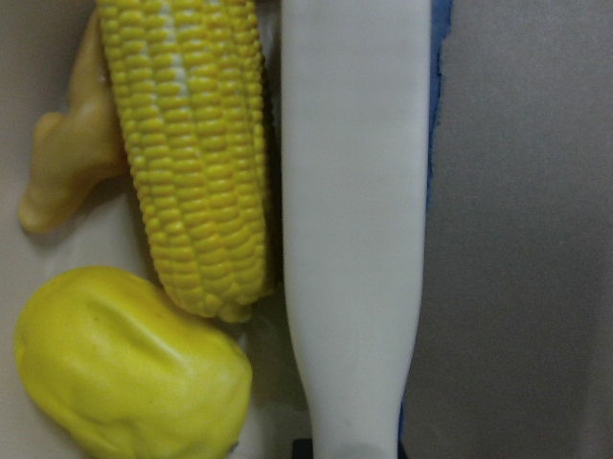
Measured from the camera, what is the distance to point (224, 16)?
13.4cm

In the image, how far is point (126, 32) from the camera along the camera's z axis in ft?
0.43

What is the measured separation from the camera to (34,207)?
0.595ft

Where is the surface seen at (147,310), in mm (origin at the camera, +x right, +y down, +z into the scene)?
(-55, 28, 152)

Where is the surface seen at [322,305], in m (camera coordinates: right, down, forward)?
(0.004, 0.021, 0.119)

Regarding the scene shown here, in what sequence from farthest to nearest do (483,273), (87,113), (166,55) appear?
1. (483,273)
2. (87,113)
3. (166,55)

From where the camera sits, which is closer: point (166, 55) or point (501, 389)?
point (166, 55)

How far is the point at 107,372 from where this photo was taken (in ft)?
0.47

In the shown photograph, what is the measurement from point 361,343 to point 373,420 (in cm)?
2.1

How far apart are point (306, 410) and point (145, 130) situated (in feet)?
0.41

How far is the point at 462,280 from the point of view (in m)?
0.18

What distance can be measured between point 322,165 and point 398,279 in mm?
37

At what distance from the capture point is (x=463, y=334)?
0.18 meters

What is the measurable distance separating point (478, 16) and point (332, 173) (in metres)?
0.12

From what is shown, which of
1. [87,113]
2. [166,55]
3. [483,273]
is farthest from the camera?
[483,273]

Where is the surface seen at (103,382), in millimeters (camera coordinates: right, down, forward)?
(-66, 50, 142)

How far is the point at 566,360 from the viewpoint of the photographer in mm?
174

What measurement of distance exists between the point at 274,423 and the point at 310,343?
8.0 centimetres

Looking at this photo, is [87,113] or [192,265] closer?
[192,265]

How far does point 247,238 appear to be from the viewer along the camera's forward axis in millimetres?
141

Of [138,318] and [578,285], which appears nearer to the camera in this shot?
[138,318]

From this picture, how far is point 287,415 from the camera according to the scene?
182 mm

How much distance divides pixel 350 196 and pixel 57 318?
107 mm
